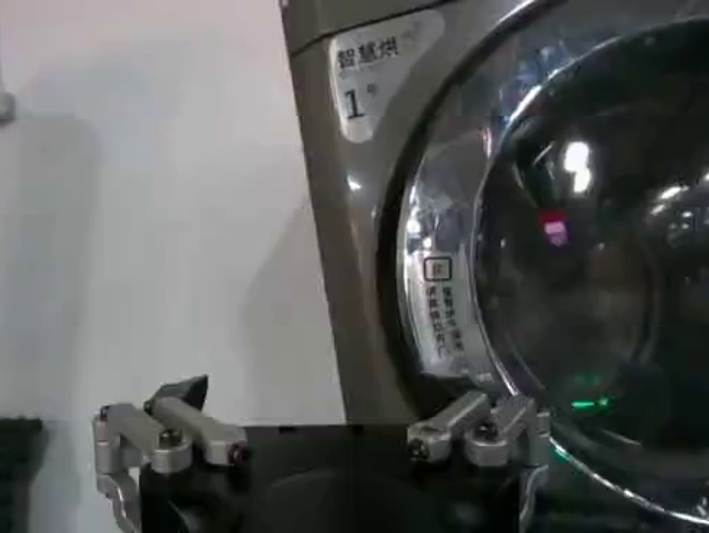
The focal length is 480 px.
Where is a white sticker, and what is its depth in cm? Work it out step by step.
Location: (375, 52)
Opposite edges: (336, 37), (403, 83)
Span in the image = √((403 - 336)² + (83 - 37)²) = 81 px
Actual span ≈ 9.0 cm
Depth = focal length · actual span / span in the image = 480 · 9.0 / 81 = 53.3 cm
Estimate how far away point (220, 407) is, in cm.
127.5
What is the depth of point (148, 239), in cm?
135.8
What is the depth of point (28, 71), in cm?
148.7
